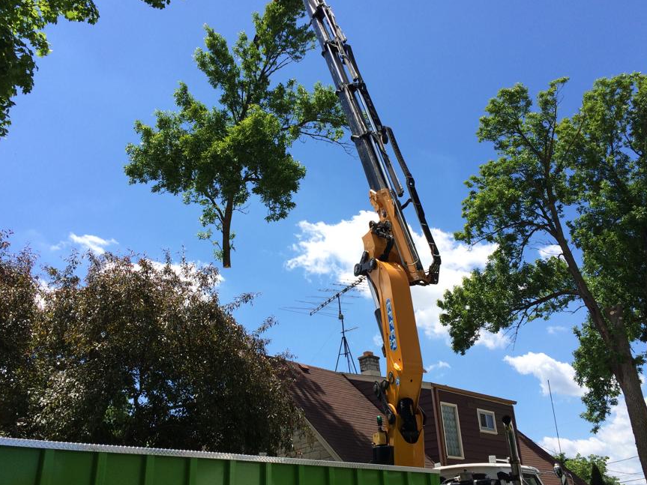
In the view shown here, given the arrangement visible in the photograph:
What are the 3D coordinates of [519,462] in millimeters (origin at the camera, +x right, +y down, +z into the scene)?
(2521, 2820, 7432)

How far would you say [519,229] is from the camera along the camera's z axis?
2235cm

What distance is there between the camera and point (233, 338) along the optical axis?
12.0 meters

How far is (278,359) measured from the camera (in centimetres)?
1371

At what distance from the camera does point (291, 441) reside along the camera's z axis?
12.9 metres

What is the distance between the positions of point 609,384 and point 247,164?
49.4ft

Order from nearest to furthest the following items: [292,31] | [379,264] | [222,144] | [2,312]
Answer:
[379,264] < [2,312] < [222,144] < [292,31]

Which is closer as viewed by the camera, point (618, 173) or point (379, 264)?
point (379, 264)

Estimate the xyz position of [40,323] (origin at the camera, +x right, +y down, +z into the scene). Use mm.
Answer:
(-5552, 1591, 11471)

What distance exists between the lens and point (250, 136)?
1736 centimetres

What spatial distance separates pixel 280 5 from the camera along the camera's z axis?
65.9 ft

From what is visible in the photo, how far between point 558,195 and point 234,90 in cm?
1260

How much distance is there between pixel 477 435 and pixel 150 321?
45.7 ft

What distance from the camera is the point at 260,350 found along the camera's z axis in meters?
13.1

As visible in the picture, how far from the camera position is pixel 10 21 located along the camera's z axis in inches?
366

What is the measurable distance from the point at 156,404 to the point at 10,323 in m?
4.05

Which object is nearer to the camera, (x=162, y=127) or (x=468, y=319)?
(x=162, y=127)

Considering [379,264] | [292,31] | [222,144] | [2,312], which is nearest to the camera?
[379,264]

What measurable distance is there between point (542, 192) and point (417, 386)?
15.1 meters

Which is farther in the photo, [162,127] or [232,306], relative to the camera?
[162,127]

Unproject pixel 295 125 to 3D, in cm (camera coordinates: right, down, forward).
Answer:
(-102, -416, 2073)

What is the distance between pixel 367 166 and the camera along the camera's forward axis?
483 inches

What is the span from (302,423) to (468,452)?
28.4 ft
